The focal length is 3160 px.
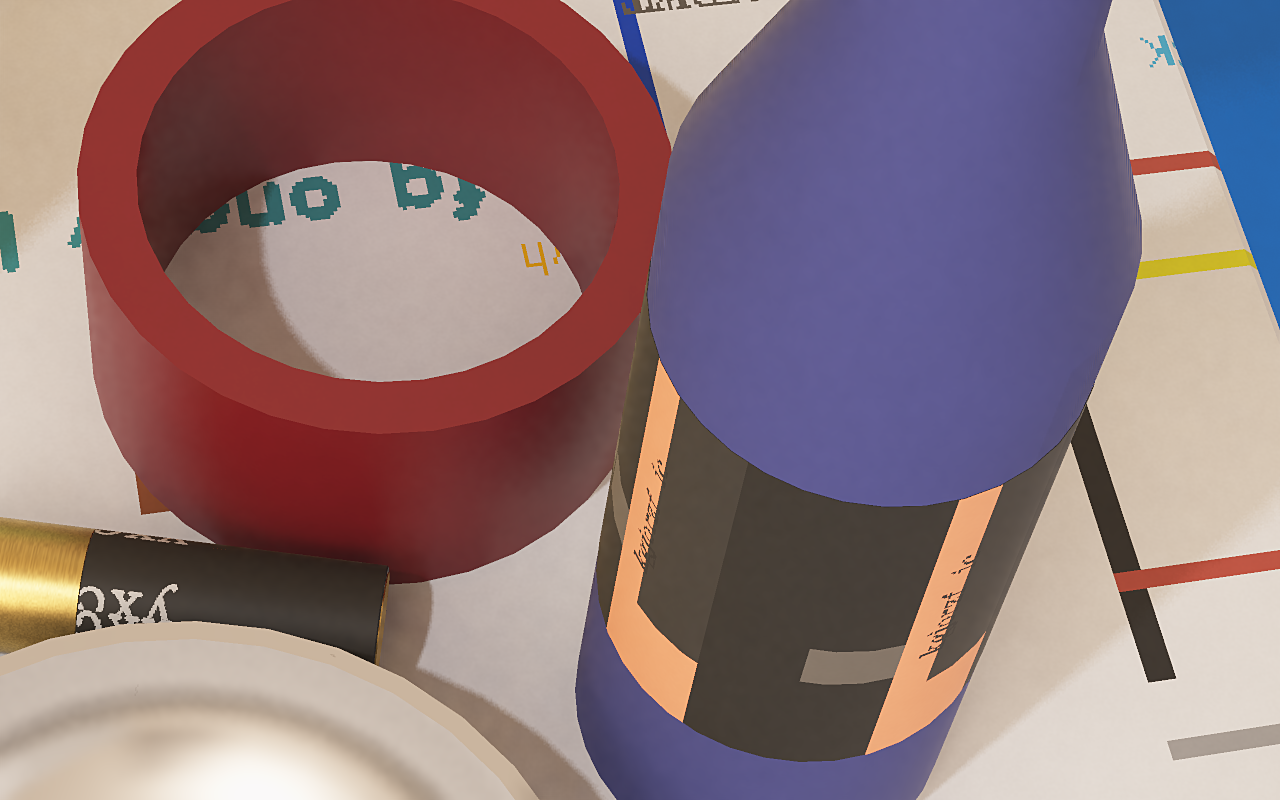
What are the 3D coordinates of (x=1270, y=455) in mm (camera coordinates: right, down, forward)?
(109, 10, 545)

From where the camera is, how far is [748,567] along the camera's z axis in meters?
0.42

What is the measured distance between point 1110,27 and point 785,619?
20.5cm

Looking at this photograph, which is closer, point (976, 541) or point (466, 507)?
point (976, 541)

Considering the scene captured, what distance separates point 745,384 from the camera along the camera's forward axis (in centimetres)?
38.6

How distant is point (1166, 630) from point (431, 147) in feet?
0.50

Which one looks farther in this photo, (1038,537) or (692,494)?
(1038,537)

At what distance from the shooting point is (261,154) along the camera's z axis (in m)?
0.55

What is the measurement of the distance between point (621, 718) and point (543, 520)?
0.05 meters

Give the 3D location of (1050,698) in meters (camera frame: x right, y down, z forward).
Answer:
(0.067, 0.049, 0.515)

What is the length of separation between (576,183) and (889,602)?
0.14 m

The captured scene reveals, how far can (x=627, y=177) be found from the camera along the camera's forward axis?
1.649ft

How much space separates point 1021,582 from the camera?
0.53 metres

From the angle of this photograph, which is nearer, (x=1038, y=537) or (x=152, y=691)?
(x=152, y=691)

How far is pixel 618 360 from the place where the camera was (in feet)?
1.62

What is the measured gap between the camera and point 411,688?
1.536 ft

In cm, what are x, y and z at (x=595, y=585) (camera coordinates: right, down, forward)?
(-0.7, 2.8, 47.6)

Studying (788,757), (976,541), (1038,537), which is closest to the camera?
(976,541)

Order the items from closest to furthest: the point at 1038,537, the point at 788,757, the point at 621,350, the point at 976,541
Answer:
the point at 976,541, the point at 788,757, the point at 621,350, the point at 1038,537

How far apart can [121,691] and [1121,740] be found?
0.16 m

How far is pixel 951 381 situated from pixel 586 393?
12.4 centimetres

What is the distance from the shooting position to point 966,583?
1.389ft

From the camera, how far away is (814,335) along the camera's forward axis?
1.227ft
